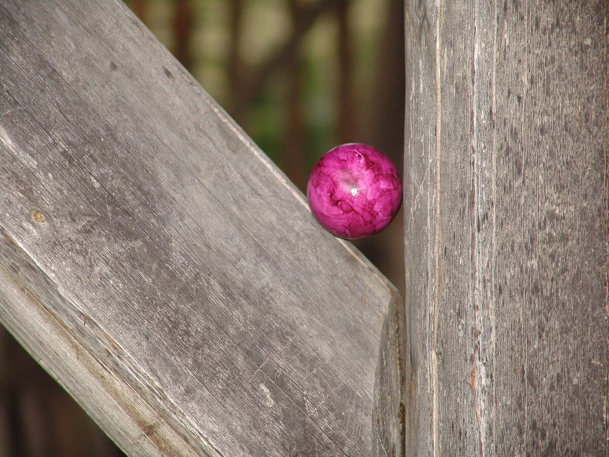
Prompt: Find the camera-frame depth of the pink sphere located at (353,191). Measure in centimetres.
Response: In this image, the depth of the pink sphere located at (353,191) is roughly 33.3 cm.

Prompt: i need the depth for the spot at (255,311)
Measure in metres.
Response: From the lens, the spot at (255,311) is about 0.323 m away.

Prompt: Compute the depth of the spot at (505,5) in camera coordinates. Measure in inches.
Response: Along the camera's viewing axis, the spot at (505,5) is 10.9 in out.

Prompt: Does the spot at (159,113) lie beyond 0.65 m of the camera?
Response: no

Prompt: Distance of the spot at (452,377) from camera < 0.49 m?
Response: yes

